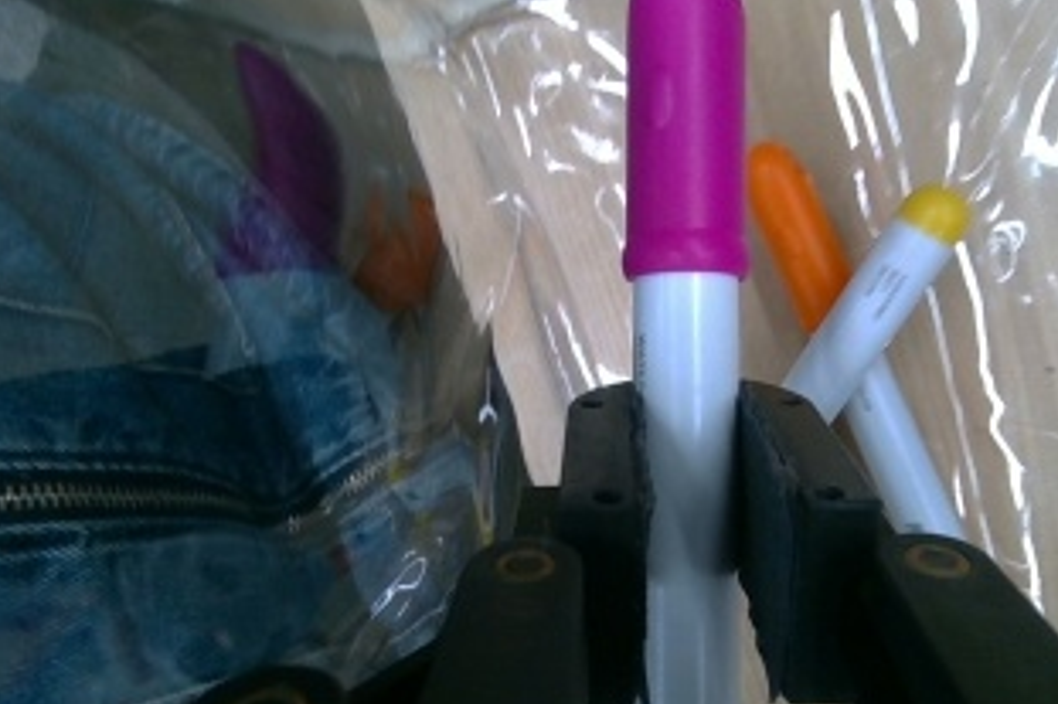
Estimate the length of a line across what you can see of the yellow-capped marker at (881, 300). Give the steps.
Physical span ≈ 1.4 cm
Opposite edges: (853, 281), (906, 318)
Span in the image = √((906 - 853)² + (318 - 281)²) = 65 px
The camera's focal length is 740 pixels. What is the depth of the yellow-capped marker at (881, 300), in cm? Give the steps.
Distance = focal length · physical span / span in the image = 740 · 1.4 / 65 = 15.9 cm
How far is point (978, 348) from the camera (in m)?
0.188
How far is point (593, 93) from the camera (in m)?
0.192
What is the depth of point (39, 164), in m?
0.251
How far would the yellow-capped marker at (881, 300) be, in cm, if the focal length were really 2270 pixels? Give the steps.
Distance = focal length · physical span / span in the image = 2270 · 1.4 / 65 = 48.9 cm
